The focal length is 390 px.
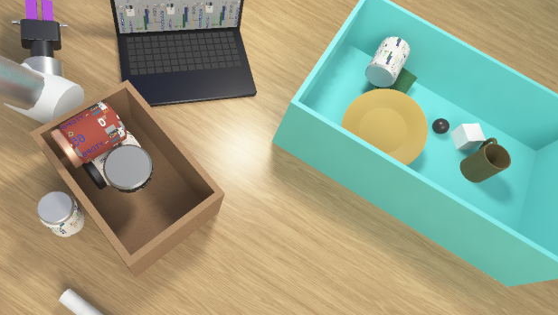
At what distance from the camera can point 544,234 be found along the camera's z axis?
86.4 cm

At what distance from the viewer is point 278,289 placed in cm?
77.1

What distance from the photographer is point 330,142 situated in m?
0.794

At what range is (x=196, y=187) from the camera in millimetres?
770

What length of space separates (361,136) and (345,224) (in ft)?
0.724

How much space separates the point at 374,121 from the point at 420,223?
254 mm

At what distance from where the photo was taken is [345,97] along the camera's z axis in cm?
100.4

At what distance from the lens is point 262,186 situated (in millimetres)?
853

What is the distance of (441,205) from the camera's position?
77.8 centimetres

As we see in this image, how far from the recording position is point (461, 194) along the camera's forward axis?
0.961 meters

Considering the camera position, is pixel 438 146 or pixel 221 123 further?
pixel 438 146

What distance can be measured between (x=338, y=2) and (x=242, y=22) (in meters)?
0.308

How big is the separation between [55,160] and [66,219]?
0.342 ft

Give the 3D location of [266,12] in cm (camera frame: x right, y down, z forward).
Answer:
(-3.5, -40.1, 107.2)

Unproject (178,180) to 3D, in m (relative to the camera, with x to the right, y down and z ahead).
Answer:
(-0.210, 0.049, 0.810)
